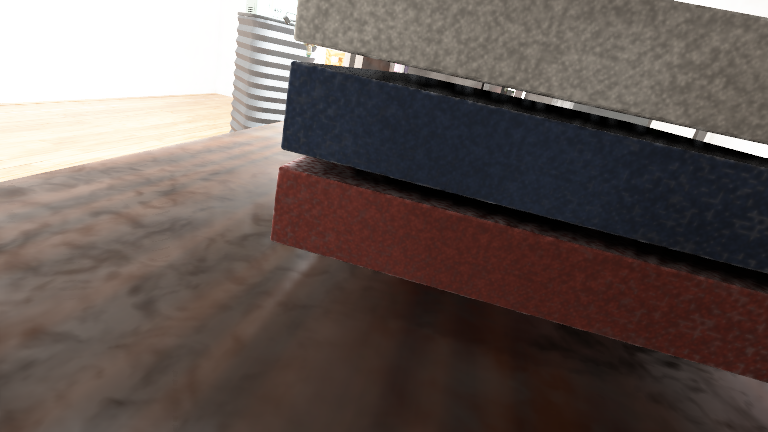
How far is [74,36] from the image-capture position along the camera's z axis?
4.559 metres

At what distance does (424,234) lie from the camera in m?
0.235

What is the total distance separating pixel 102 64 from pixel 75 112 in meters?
1.100

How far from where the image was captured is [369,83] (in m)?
0.215

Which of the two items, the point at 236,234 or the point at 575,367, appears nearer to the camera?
the point at 575,367

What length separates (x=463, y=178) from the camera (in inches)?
8.69

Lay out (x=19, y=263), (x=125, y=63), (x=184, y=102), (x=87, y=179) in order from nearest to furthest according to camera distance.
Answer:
(x=19, y=263) → (x=87, y=179) → (x=125, y=63) → (x=184, y=102)

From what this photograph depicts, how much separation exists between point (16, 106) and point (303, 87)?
5319 mm

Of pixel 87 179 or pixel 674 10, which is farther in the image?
pixel 87 179

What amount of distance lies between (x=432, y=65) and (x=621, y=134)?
0.100 metres

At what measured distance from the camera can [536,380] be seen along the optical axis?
10.25 inches

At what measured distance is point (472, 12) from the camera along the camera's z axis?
195 millimetres

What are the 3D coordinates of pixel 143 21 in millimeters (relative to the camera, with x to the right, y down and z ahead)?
(-3209, -2595, 5420)

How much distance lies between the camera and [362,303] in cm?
30.1

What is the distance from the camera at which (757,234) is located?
0.200m

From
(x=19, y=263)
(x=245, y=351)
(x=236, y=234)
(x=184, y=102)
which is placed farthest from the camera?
(x=184, y=102)

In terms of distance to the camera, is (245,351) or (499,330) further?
(499,330)

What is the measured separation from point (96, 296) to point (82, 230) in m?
0.096

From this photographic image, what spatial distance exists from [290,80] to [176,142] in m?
4.307

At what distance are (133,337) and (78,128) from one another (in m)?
4.535

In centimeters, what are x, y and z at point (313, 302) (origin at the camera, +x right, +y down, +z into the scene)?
(-5.0, 6.2, 29.0)

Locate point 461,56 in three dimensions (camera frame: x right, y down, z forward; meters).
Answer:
(0.039, -0.079, 0.202)

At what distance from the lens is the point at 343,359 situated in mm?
242
